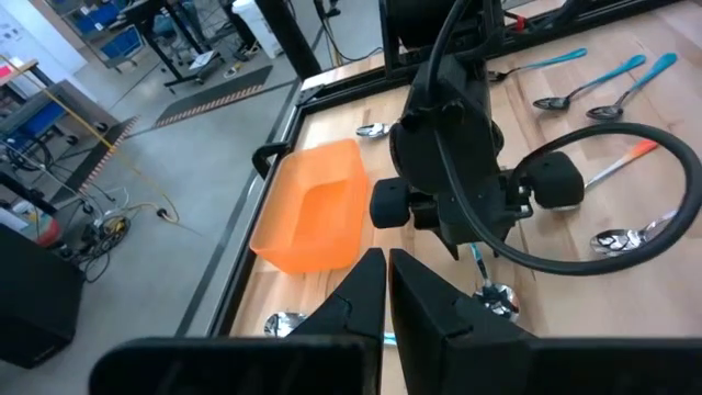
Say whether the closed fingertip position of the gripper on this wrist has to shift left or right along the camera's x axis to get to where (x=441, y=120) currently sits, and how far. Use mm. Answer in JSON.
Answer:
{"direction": "right", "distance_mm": 42}

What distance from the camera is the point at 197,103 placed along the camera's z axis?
384.4 cm

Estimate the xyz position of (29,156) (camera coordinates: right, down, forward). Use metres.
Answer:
(-2.747, -0.376, 2.971)

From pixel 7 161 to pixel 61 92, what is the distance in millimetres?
1652

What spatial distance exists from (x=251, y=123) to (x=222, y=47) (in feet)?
7.522

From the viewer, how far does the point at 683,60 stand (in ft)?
1.503

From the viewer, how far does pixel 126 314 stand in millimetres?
1944

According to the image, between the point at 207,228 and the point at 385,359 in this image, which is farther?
the point at 207,228

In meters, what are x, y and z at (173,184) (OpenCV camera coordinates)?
(-1.422, -0.126, 2.790)

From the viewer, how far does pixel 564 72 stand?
534mm

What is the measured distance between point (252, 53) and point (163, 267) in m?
3.066

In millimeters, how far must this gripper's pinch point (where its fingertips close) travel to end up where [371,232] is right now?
361

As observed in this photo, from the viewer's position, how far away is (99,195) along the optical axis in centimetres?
308.4

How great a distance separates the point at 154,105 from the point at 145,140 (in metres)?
0.937

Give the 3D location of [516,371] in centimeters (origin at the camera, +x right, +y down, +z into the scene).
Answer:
(1.8, 1.9, 3.9)

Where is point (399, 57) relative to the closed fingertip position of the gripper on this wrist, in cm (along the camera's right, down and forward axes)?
(2.4, -12.7, 15.8)

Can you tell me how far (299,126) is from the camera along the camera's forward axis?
2.411 ft

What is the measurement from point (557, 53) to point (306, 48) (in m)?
1.588

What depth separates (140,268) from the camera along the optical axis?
86.15 inches

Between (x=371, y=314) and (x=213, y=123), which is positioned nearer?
(x=371, y=314)

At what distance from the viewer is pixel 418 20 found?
9.79 inches

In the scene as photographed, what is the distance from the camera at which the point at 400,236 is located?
1.463 ft

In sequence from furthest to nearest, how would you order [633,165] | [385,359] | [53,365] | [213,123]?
[213,123] → [53,365] → [633,165] → [385,359]

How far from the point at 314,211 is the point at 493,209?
33.4 centimetres

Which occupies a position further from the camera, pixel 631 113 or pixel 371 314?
pixel 631 113

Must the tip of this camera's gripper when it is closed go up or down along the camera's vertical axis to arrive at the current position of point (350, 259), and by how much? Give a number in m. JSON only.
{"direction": "down", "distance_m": 0.053}

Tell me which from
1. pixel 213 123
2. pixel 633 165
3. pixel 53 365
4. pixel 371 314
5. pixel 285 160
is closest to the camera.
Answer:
pixel 371 314
